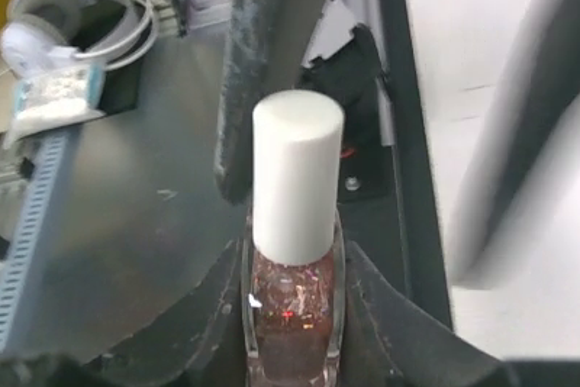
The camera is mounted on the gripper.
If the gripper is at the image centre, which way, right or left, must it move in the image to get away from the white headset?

right

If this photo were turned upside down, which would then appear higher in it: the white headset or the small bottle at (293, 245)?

the small bottle

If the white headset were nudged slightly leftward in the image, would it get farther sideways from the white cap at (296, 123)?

yes

